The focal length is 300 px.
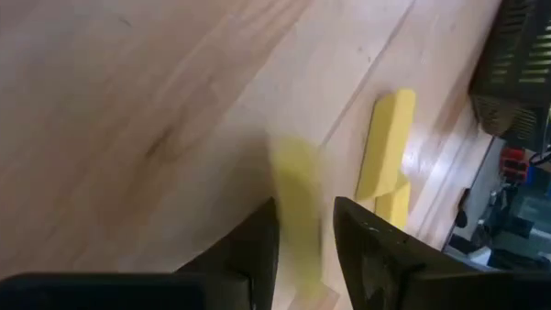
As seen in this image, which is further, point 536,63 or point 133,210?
point 536,63

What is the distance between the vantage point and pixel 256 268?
0.06 metres

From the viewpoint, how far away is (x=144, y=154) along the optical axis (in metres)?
0.06

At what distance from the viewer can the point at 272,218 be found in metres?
0.09

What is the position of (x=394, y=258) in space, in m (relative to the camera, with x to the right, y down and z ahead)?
(0.025, 0.022, 0.062)

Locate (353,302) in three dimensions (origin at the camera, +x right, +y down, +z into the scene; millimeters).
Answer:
(23, 43, 85)

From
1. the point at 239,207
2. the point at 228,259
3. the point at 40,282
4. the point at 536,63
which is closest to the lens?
the point at 40,282

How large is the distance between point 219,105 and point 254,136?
0.01 metres

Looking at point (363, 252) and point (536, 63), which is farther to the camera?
point (536, 63)

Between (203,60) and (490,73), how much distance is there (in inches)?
8.77

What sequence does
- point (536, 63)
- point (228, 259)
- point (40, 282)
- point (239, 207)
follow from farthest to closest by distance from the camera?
point (536, 63), point (239, 207), point (228, 259), point (40, 282)

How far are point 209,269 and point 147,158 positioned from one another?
0.087 ft

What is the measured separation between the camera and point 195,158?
71 mm

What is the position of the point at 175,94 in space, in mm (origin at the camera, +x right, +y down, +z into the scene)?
(-21, -13, 64)

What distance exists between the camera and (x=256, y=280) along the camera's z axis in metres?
0.06

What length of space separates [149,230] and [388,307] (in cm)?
5.6

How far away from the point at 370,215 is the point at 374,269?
0.02m

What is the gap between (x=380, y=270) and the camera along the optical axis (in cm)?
6.7

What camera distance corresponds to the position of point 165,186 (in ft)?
0.22

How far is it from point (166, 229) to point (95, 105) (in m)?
0.03

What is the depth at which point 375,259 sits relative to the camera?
7.0 centimetres

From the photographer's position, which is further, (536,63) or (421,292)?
(536,63)

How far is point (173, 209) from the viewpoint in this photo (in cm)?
7.1
